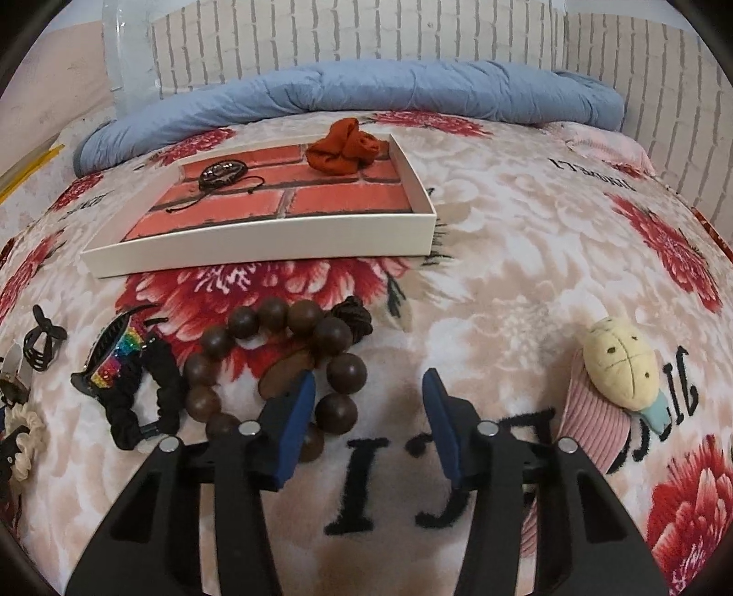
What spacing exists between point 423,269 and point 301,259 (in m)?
0.089

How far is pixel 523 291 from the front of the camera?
0.175m

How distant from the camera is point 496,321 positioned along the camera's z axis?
0.161m

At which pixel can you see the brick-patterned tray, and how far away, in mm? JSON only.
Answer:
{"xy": [275, 243], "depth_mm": 184}

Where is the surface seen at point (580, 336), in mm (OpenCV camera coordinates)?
(135, 23, 142)

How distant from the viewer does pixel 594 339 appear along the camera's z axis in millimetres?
103

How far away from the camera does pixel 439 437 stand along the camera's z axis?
0.082 metres

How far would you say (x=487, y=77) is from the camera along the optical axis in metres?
0.560

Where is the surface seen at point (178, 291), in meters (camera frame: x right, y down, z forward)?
(-0.146, -0.007, 0.183)

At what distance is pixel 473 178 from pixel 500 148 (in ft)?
0.640

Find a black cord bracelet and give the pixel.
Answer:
[225, 174]

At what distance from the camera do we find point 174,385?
0.367 ft

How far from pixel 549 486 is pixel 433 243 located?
0.621 ft

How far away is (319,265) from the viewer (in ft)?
0.663

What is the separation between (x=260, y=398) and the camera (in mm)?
130

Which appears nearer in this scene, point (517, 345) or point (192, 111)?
point (517, 345)

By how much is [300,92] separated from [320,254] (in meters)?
0.651

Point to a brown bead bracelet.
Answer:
[275,358]

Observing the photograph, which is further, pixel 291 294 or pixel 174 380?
pixel 291 294

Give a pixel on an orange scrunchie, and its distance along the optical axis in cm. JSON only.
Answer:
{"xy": [348, 147], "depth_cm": 27.7}

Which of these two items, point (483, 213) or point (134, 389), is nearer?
point (134, 389)

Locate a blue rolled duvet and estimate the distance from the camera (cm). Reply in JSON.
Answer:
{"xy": [367, 92], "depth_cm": 58.2}
